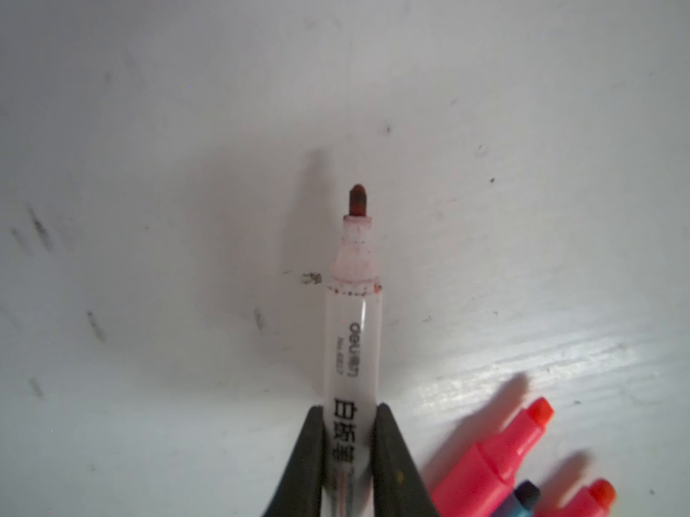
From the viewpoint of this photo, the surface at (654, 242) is 84 millimetres away.
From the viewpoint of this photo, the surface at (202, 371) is 109 millimetres away.
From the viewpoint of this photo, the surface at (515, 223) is 87 millimetres away.
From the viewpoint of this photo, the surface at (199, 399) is 112 millimetres away.
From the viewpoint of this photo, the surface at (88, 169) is 99 millimetres away.
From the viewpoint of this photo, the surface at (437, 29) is 79 millimetres away.
